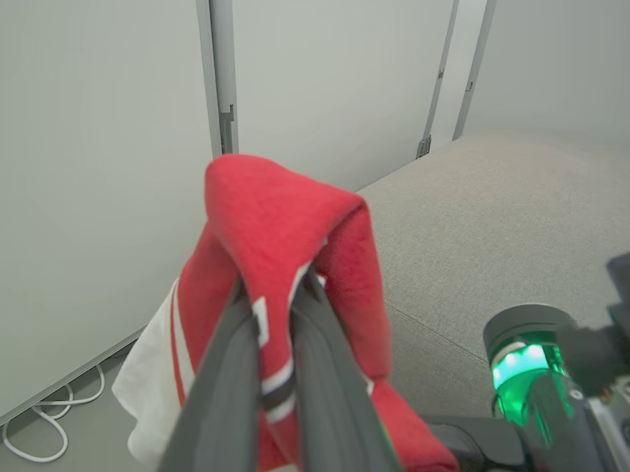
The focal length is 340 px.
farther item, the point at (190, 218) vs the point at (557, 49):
the point at (557, 49)
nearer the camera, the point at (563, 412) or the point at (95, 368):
the point at (563, 412)
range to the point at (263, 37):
664 millimeters
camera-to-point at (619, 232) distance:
555 millimeters
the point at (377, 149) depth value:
1236 millimeters
